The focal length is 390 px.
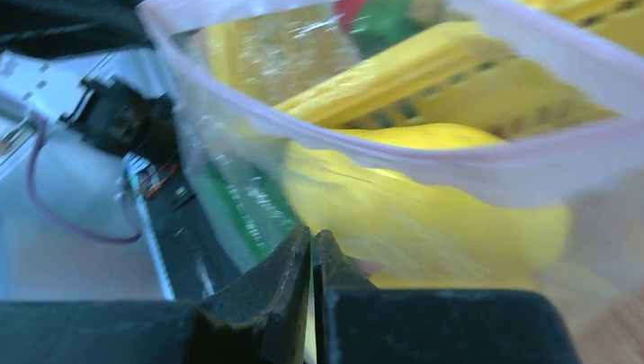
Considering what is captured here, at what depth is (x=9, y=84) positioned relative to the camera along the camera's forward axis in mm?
405

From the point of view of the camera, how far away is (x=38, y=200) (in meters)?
0.683

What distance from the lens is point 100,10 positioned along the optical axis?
164 millimetres

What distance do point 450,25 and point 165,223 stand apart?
1.552ft

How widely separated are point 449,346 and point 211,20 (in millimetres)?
171

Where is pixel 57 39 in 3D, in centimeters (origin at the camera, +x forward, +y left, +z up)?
(17.9, 12.2, 6.6)

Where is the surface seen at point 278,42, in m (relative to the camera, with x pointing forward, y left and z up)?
(0.190, 0.021, 0.068)

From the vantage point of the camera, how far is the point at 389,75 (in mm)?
166

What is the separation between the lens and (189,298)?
0.470m

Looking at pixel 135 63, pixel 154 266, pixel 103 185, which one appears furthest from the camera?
pixel 135 63

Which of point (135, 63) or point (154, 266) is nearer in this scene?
point (154, 266)

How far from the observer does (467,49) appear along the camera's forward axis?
0.161 m

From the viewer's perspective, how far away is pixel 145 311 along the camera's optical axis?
3.4 cm

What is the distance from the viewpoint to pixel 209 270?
0.473 meters

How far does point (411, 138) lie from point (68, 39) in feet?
0.537

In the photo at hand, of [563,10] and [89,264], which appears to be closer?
[563,10]

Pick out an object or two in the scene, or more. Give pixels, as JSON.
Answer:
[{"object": "zipper", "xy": [453, 155]}]
